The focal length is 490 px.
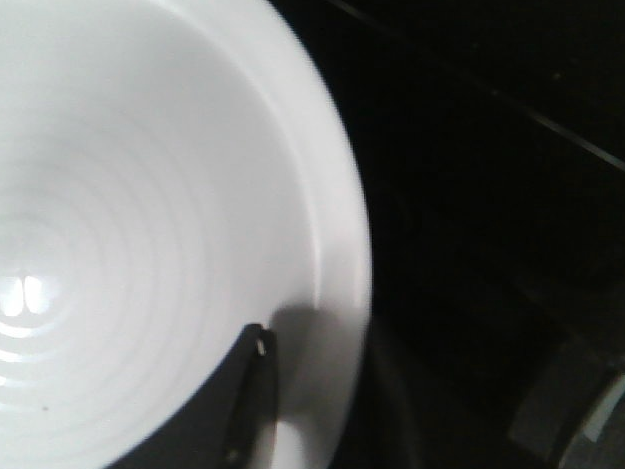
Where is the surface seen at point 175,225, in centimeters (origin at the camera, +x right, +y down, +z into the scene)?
(-3.5, -0.2, 12.6)

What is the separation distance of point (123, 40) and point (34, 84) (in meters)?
0.029

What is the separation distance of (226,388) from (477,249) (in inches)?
3.30

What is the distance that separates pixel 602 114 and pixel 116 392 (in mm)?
148

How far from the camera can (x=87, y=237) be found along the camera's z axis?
0.435ft

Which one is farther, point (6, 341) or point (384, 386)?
point (6, 341)

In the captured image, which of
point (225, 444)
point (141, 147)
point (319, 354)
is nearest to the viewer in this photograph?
point (225, 444)

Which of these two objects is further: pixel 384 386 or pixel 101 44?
pixel 101 44

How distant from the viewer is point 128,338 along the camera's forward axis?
130 mm

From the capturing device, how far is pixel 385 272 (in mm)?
137

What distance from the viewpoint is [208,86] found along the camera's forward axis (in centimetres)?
11.6

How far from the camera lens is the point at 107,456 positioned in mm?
128

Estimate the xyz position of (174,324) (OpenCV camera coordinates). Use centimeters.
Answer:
(-3.5, 2.3, 12.7)

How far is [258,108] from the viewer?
11.1 centimetres

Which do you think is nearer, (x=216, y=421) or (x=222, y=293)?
(x=216, y=421)

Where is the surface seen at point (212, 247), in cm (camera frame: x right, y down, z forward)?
(-2.5, 0.3, 12.3)

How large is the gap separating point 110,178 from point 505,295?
109mm

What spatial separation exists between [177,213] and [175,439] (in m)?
0.070

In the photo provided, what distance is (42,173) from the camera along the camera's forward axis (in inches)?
5.24

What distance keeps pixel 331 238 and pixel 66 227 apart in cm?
7.6

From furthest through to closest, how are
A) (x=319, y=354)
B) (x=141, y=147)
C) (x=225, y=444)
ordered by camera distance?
(x=141, y=147), (x=319, y=354), (x=225, y=444)

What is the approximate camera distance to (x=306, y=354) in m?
0.105

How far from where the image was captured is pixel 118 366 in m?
0.131
